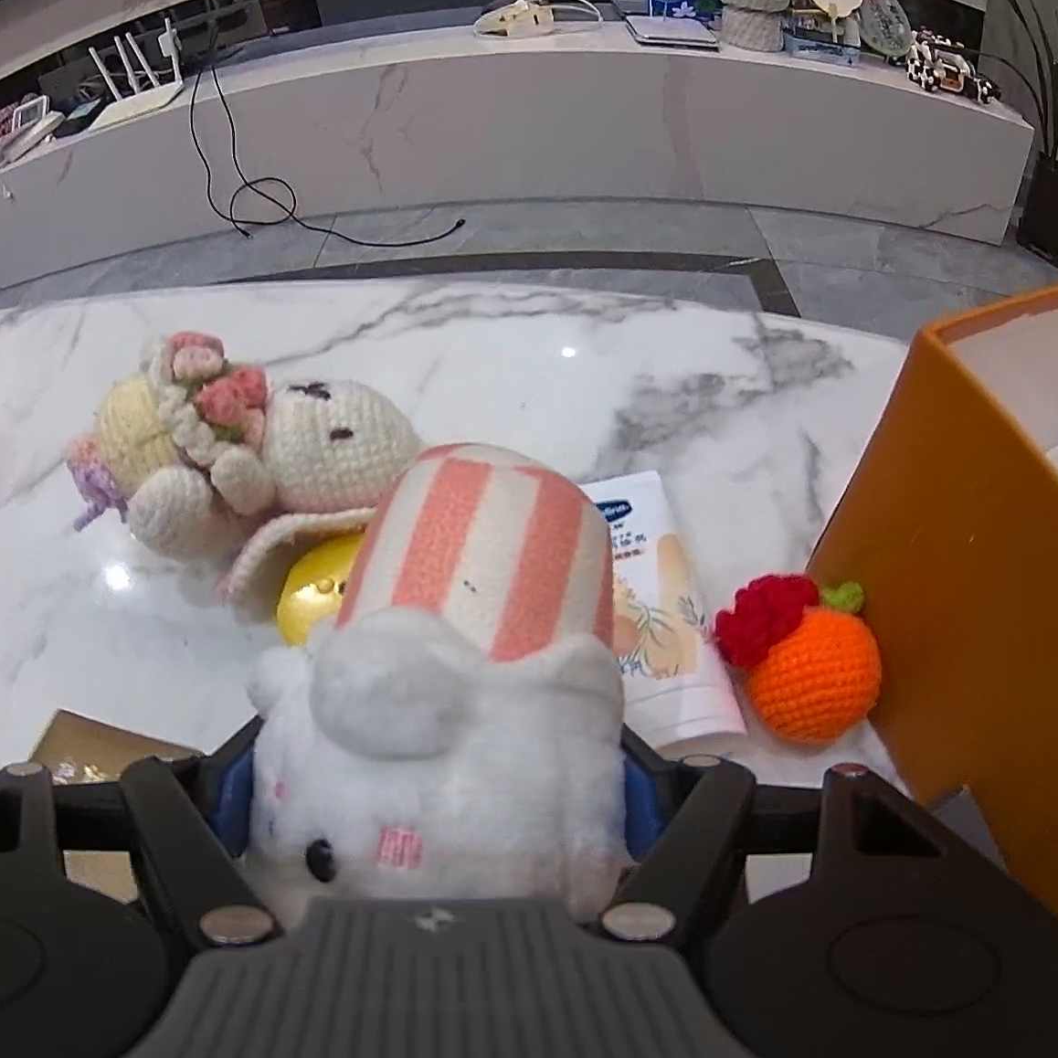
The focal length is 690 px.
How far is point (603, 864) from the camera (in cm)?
9.5
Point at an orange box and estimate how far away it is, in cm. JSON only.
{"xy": [1007, 523], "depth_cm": 11.0}
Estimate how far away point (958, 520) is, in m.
0.13
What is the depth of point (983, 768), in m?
0.13
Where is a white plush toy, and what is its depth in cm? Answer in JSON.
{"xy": [439, 745], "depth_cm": 9.1}
